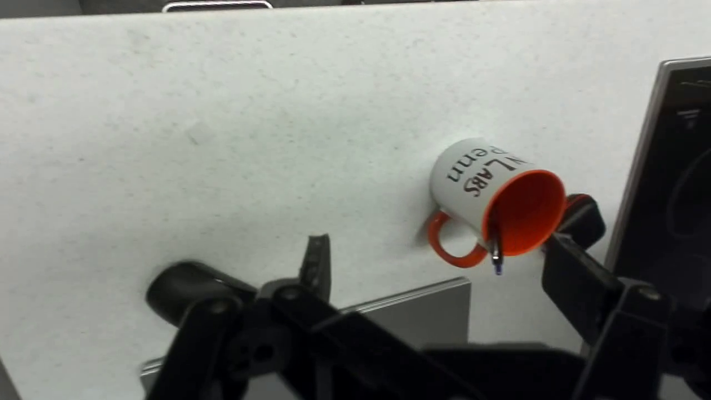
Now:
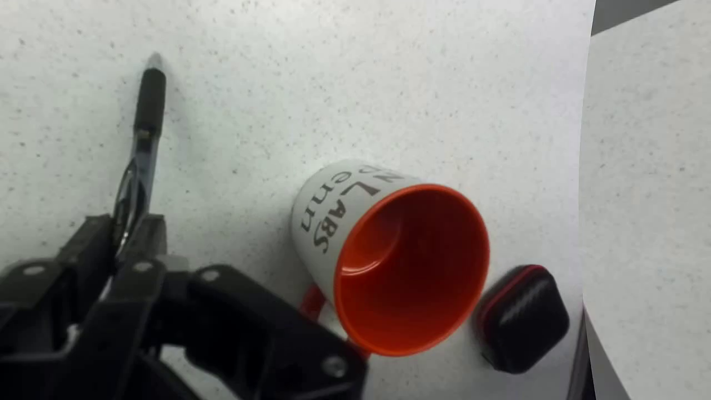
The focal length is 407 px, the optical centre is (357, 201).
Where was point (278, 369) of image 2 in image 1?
on the gripper
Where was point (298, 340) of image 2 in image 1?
on the gripper
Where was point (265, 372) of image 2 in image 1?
on the gripper
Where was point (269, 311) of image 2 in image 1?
on the gripper
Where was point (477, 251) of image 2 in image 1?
on the gripper
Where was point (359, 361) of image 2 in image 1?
on the gripper
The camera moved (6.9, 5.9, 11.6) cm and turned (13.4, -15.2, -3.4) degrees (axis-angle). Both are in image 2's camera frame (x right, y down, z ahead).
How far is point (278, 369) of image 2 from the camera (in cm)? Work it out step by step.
Match in image 1: it moves with the camera, so can't triangulate
Estimated depth ≈ 8.8 cm
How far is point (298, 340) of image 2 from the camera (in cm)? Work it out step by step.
Match in image 1: it moves with the camera, so can't triangulate
Estimated depth ≈ 9.6 cm
